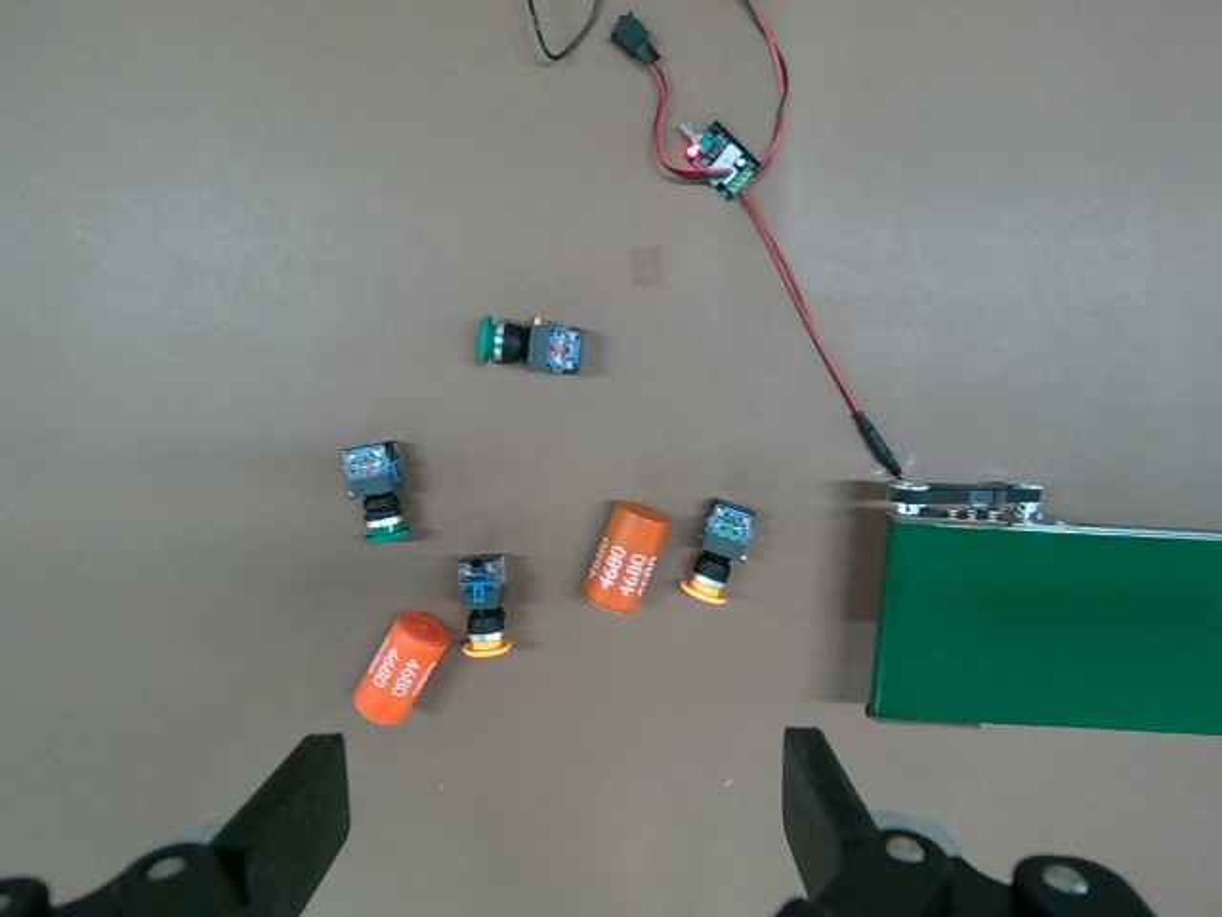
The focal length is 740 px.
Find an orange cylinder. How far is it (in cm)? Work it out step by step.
Position in the image: (638, 530)
Opposite edges: (605, 608), (646, 507)
Apparent size = sqrt((646 - 605)^2 + (608 - 507)^2) = 109 px
Actual size: about 8.4 cm
Depth = focal length * actual size / apparent size = 740 * 8.4 / 109 = 57.0 cm
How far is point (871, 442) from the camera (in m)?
0.583
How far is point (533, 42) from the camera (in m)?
0.546
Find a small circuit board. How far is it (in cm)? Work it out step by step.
Position in the image: (715, 148)
Opposite edges: (687, 125), (747, 184)
Apparent size = sqrt((747 - 687)^2 + (184 - 125)^2) = 84 px
Actual size: about 6.3 cm
Depth = focal length * actual size / apparent size = 740 * 6.3 / 84 = 55.5 cm
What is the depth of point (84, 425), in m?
0.604
